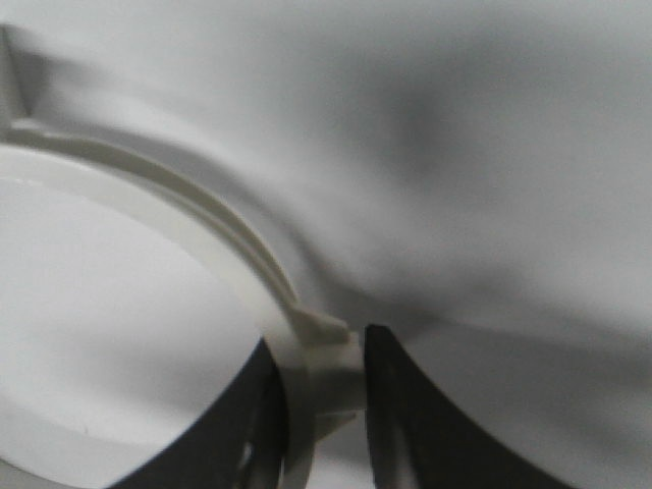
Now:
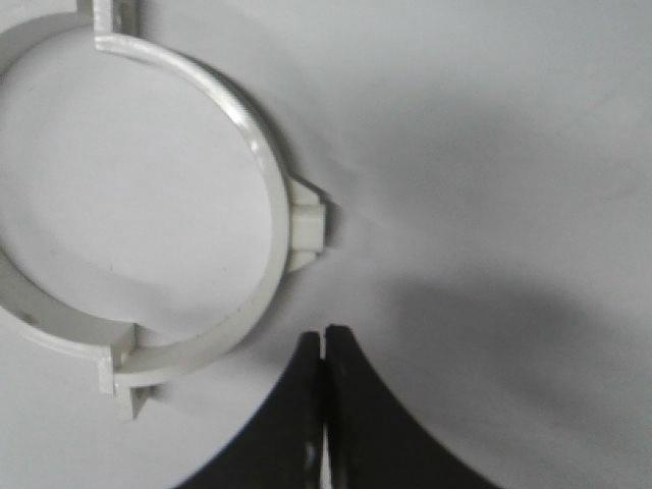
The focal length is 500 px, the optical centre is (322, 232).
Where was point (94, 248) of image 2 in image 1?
[60, 412]
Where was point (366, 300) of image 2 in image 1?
hidden
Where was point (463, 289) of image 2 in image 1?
[572, 428]
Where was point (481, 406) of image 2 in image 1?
out of view
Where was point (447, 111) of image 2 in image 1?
[548, 198]
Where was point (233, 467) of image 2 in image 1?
on the gripper
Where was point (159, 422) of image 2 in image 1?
out of view
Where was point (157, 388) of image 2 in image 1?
out of view
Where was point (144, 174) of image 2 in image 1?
[114, 315]
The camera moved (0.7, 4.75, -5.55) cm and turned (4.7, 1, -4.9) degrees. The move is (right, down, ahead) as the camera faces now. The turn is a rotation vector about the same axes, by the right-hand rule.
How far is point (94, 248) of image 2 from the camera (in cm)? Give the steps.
Same point in image 1: (60, 412)
Lens distortion: small
Without the rotation = (60, 412) rotated by (-4.7, -1, 4.9) degrees = (23, 437)
Shift in y = 437 - 248 = 189 px
Pixels from centre = 437 - 232 = 205 px
Depth = (focal length * move down - pixels from centre * move ahead) / shift = (500 * 4.75 - 205 * (-5.55)) / 189 = (2375 - (-1137.75)) / 189 = 3512.75 / 189 = 18.6 cm
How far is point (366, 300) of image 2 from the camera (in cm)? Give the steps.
Same point in image 1: hidden, so can't triangulate
Estimated depth ~ 18.9 cm
